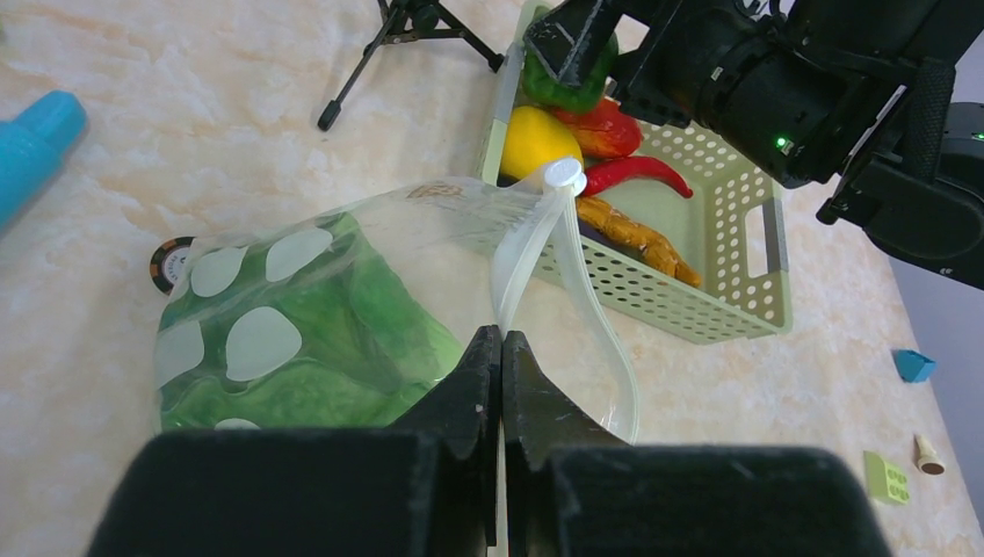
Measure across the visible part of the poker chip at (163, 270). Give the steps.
Physical size ≈ 3.2 cm
Edge pixels: (157, 288), (176, 238)
Apparent size = sqrt((176 - 157)^2 + (288 - 238)^2) = 53 px
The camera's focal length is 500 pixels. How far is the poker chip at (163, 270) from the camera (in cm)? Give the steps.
Depth = focal length * physical size / apparent size = 500 * 3.2 / 53 = 30.2 cm
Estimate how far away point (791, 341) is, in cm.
55.3
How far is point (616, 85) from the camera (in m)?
0.318
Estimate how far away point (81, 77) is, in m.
0.305
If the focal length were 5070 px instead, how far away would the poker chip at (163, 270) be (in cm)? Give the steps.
Depth = focal length * physical size / apparent size = 5070 * 3.2 / 53 = 306.1 cm
